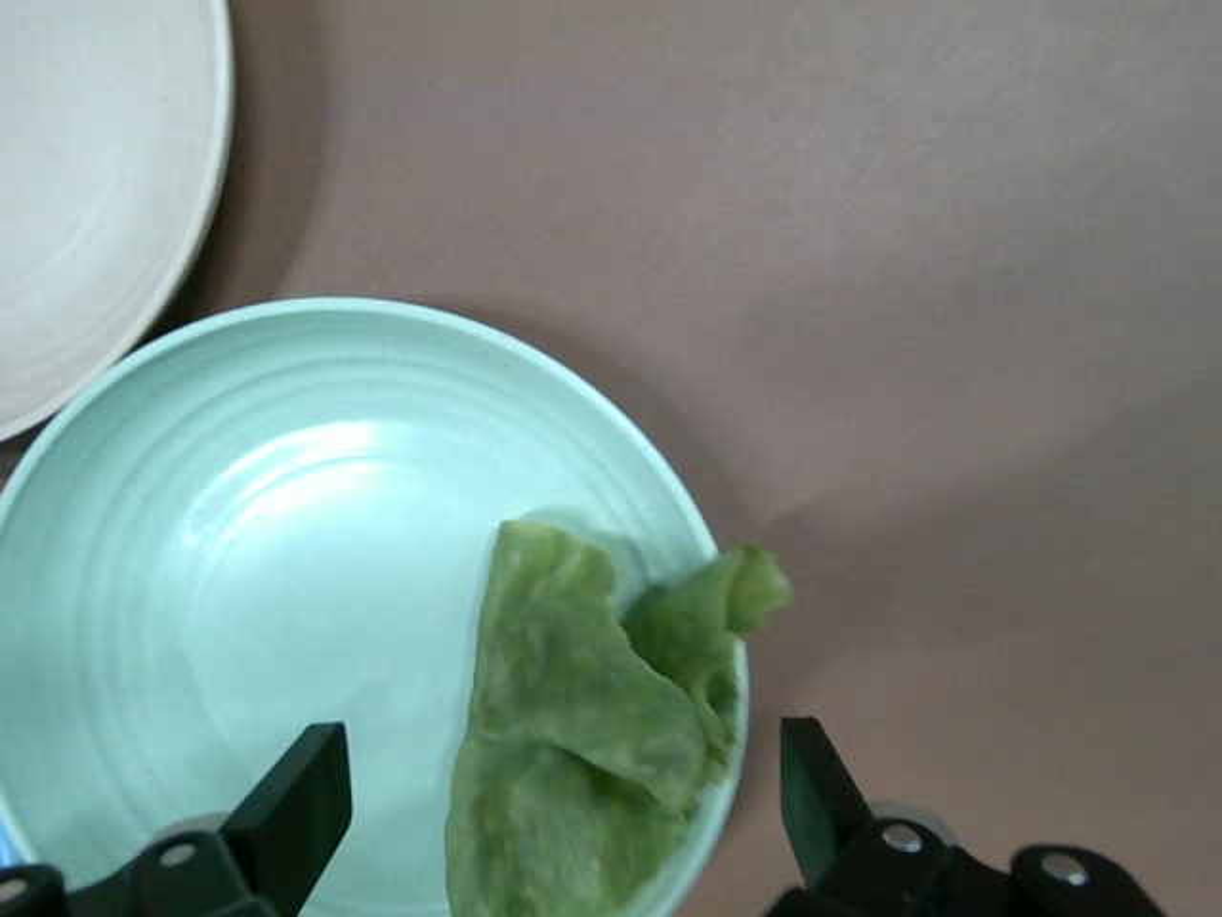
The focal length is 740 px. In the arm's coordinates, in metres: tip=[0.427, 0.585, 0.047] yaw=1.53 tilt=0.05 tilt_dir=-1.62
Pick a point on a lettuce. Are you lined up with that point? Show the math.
Lettuce: pixel (594, 736)
Going straight down, the gripper lands at: (570, 717)
Gap right in the image ≈ 0.006 m
Gap up in the image ≈ -0.004 m
Image right, in the arm's axes = (cos(yaw), sin(yaw)) = (cos(1.53), sin(1.53)) = (0.041, 0.999)
Image up, in the arm's axes = (-sin(yaw), cos(yaw)) = (-0.999, 0.041)
Move = gap right · image right + gap up · image up = 0.006 · (0.041, 0.999) + (-0.004) · (-0.999, 0.041) = (0.004, 0.006) m
Target = tip + move = (0.427, 0.585) + (0.004, 0.006) = (0.431, 0.591) m
Length of the move = √(0.004² + 0.006²) = 0.007 m
Lined up (within 0.02 m)? 0.007 < 0.02, so yes
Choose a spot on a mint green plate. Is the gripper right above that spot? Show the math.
Mint green plate: pixel (251, 575)
Going straight down, the gripper lands at: (570, 717)
Gap right in the image ≈ -0.092 m
Gap up in the image ≈ 0.024 m
Image right, in the arm's axes = (cos(yaw), sin(yaw)) = (cos(1.53), sin(1.53)) = (0.041, 0.999)
Image up, in the arm's axes = (-sin(yaw), cos(yaw)) = (-0.999, 0.041)
Move = gap right · image right + gap up · image up = -0.092 · (0.041, 0.999) + 0.024 · (-0.999, 0.041) = (-0.028, -0.091) m
Target = tip + move = (0.427, 0.585) + (-0.028, -0.091) = (0.399, 0.494) m
Length of the move = √((-0.028)² + (-0.091)²) = 0.095 m
Lined up (within 0.02 m)? 0.095 ≥ 0.02, so no
